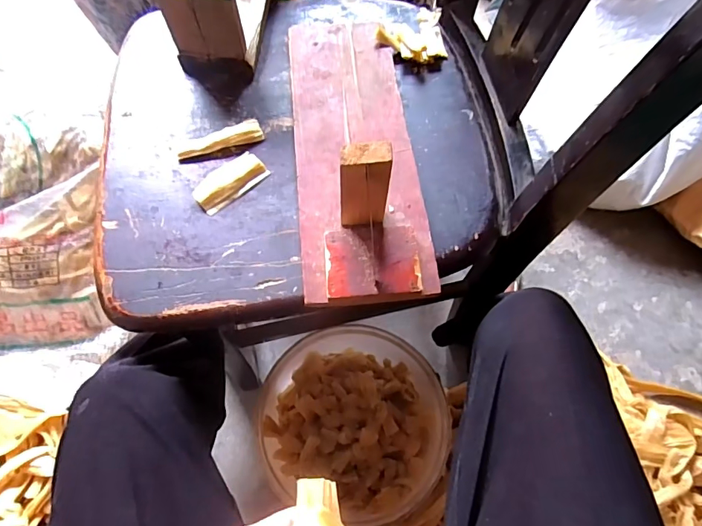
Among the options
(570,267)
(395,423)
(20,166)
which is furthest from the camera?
(570,267)

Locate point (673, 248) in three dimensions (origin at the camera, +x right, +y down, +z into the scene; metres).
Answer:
(0.633, -0.028, 0.880)

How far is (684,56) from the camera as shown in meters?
0.24

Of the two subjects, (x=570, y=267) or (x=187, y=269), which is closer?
(x=187, y=269)

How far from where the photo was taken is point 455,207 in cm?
43.7

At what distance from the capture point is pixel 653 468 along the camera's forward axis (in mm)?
637

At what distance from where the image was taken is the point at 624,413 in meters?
0.68

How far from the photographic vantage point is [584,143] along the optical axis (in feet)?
1.05

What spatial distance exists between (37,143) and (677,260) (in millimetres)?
1162

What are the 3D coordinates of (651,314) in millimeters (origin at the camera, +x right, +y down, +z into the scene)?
(554, 95, 828)

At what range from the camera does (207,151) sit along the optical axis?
46.5 cm

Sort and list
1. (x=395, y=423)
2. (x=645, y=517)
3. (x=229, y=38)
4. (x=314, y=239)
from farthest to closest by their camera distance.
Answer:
(x=395, y=423) > (x=229, y=38) > (x=314, y=239) > (x=645, y=517)

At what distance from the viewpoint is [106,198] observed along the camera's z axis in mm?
446

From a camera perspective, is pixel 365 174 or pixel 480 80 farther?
pixel 480 80

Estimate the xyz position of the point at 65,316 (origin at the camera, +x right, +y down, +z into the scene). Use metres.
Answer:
(-0.480, 0.089, 0.752)

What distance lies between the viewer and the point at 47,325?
29.73 inches

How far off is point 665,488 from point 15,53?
121.1cm

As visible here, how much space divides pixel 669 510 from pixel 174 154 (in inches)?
30.60

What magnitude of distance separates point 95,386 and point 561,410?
1.165ft

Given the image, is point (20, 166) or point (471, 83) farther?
point (20, 166)

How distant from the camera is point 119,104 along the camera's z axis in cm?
49.8

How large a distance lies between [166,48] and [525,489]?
1.928ft

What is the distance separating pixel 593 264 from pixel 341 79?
0.64 m
